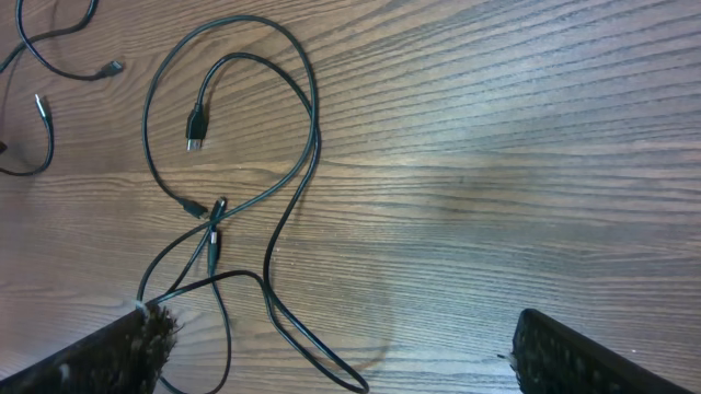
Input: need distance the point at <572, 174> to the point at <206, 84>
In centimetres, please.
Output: approx. 32.4 cm
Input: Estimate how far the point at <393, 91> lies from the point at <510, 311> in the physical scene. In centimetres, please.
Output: approx. 19.2 cm
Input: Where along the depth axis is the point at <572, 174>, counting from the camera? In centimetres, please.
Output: approx. 24.0 cm
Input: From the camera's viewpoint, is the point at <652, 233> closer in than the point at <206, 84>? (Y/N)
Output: Y
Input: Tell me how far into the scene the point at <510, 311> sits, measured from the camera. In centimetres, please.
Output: approx. 26.8 cm
